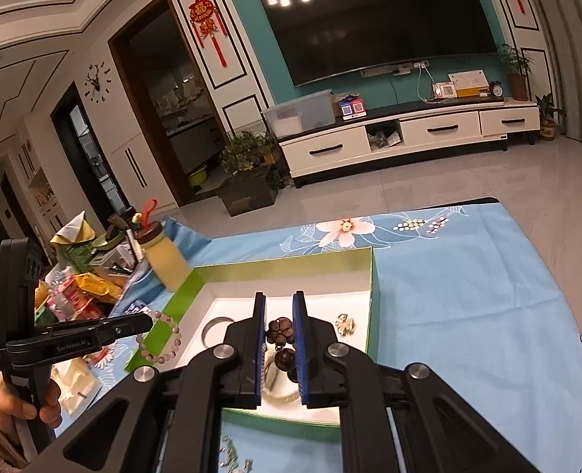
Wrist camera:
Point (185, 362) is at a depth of 0.33 m.
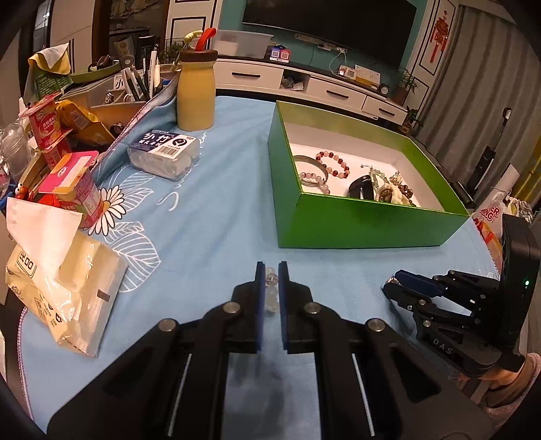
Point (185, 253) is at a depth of 0.18 m.
